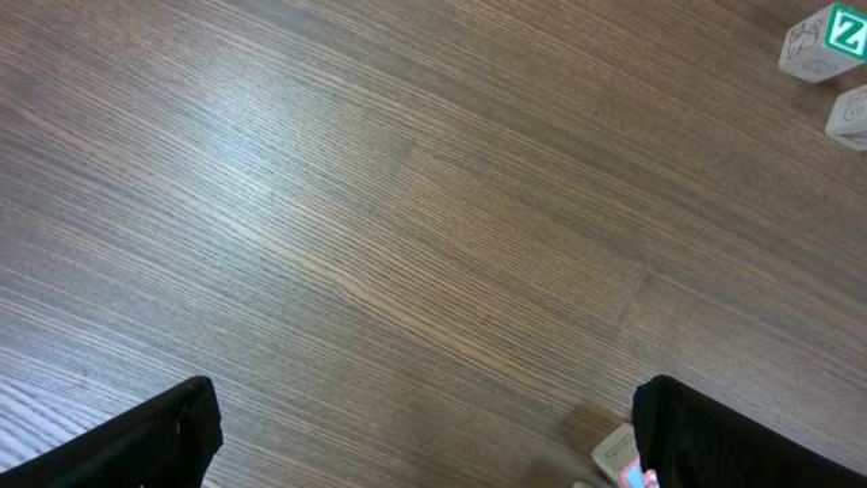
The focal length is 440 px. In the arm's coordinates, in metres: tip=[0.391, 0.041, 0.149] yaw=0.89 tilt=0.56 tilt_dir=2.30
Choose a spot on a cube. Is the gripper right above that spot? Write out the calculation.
Cube: at (837, 129)
Where the gripper would land: (404, 329)
Gap right in the image ≈ 0.280 m
Gap up in the image ≈ 0.131 m
Image right, in the arm's axes = (cos(yaw), sin(yaw)) = (cos(0.89), sin(0.89)) = (0.629, 0.777)
Image up, in the arm's axes = (-sin(yaw), cos(yaw)) = (-0.777, 0.629)
Move = gap right × image right + gap up × image up = 0.280 × (0.629, 0.777) + 0.131 × (-0.777, 0.629) = (0.074, 0.300) m
Target = tip + move = (0.391, 0.041) + (0.074, 0.300) = (0.465, 0.341) m
Distance to move = √(0.074² + 0.300²) = 0.309 m
Lined up (within 0.02 m)? 0.309 ≥ 0.02, so no
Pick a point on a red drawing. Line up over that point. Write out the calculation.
Red drawing: at (805, 34)
Where the gripper would land: (404, 329)
Gap right in the image ≈ 0.250 m
Gap up in the image ≈ 0.187 m
Image right, in the arm's axes = (cos(yaw), sin(yaw)) = (cos(0.89), sin(0.89)) = (0.629, 0.777)
Image up, in the arm's axes = (-sin(yaw), cos(yaw)) = (-0.777, 0.629)
Move = gap right × image right + gap up × image up = 0.250 × (0.629, 0.777) + 0.187 × (-0.777, 0.629) = (0.012, 0.312) m
Target = tip + move = (0.391, 0.041) + (0.012, 0.312) = (0.403, 0.353) m
Distance to move = √(0.012² + 0.312²) = 0.312 m
Lined up before the move (within 0.02 m)? 0.312 ≥ 0.02, so no
